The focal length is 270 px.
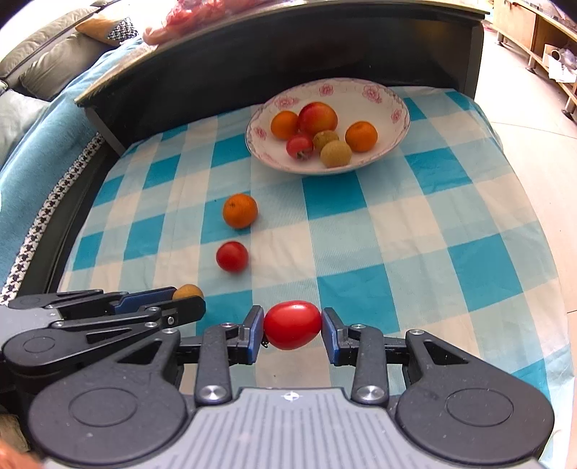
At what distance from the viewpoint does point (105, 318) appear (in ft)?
0.371

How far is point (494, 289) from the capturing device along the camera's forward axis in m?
0.164

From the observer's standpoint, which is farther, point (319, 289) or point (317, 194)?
point (317, 194)

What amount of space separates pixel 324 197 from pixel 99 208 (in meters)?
0.346

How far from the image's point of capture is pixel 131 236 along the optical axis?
11.61 inches

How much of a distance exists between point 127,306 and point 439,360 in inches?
7.49

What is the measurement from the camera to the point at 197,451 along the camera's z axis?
0.038 meters

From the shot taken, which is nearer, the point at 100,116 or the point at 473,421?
the point at 473,421

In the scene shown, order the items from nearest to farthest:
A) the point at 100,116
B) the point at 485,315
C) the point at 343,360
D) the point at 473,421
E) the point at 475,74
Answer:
the point at 473,421, the point at 343,360, the point at 485,315, the point at 475,74, the point at 100,116

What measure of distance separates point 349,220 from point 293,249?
0.183 ft

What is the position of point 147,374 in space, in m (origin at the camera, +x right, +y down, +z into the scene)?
(-0.038, 0.033, 0.058)

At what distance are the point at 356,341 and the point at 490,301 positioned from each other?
0.143 meters

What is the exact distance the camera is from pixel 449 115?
260 mm

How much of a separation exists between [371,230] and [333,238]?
34 mm

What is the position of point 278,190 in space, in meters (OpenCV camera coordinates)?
(-0.012, -0.062, 0.272)

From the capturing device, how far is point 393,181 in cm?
24.0

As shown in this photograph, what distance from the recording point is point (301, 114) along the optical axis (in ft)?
0.876

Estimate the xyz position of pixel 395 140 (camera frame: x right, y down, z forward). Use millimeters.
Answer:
(97, -103, 222)

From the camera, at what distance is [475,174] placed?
0.699 feet

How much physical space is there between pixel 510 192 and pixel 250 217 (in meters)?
0.255

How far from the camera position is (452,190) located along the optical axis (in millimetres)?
215

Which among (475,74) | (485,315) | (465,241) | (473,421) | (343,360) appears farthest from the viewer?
(475,74)

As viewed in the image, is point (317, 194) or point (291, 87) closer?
point (317, 194)
